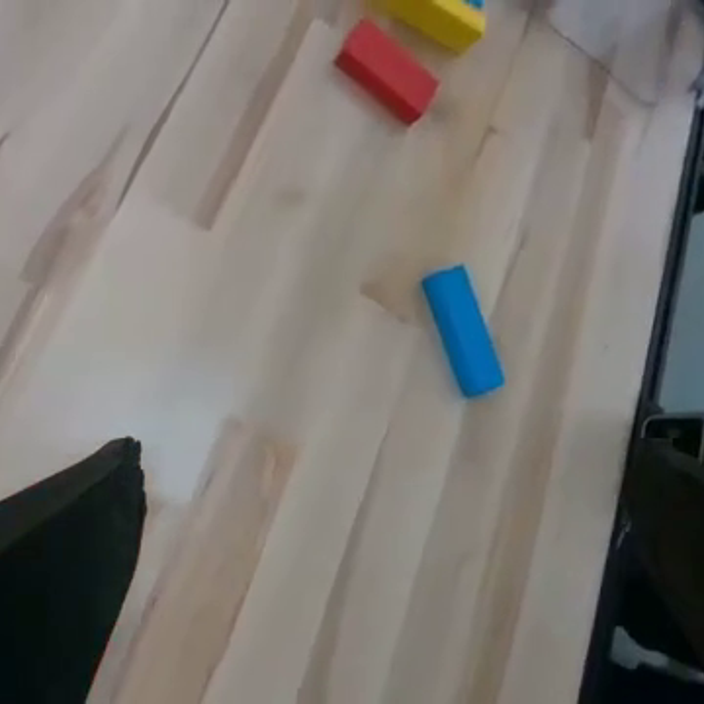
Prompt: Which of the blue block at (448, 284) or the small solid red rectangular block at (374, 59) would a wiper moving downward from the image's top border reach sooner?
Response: The small solid red rectangular block.

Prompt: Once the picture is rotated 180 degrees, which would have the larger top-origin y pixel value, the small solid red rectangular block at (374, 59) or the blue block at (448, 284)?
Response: The small solid red rectangular block.

